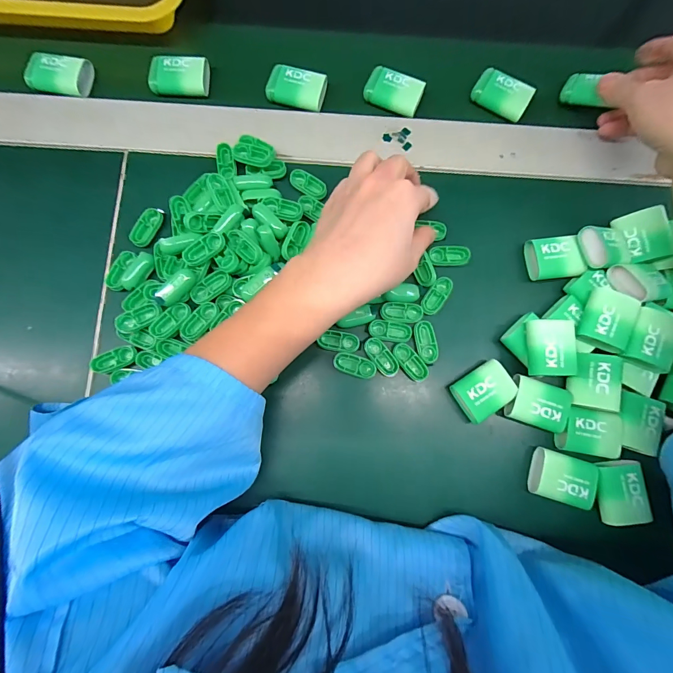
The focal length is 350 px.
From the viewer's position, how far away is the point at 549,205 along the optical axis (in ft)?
1.037

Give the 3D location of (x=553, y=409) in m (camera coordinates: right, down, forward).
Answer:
(0.166, 0.056, 0.268)

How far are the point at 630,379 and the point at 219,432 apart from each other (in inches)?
12.21

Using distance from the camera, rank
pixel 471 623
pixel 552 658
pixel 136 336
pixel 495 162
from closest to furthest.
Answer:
pixel 552 658 < pixel 471 623 < pixel 136 336 < pixel 495 162

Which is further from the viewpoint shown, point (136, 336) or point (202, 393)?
point (136, 336)

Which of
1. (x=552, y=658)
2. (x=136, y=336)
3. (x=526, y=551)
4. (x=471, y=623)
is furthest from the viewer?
(x=136, y=336)

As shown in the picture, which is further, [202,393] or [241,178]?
[241,178]

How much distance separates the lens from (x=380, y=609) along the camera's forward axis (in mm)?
210

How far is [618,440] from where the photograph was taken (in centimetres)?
26.6

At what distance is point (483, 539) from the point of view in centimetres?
23.4

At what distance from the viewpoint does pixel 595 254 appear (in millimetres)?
278

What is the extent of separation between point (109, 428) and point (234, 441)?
0.226ft

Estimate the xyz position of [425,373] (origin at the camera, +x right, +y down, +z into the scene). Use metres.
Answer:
(0.070, 0.029, 0.278)

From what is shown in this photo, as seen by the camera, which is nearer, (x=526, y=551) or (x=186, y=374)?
(x=186, y=374)

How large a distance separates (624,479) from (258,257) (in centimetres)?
32.1

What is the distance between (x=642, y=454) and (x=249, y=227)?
34.9 centimetres

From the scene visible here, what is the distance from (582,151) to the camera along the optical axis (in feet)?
1.044

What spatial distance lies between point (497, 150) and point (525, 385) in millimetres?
212

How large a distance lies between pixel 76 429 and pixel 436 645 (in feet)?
0.736

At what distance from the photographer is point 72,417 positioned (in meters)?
0.184

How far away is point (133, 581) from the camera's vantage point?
0.167 m

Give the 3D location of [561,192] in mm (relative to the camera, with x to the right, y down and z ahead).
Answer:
(204, -131, 316)

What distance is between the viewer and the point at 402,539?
0.788 ft
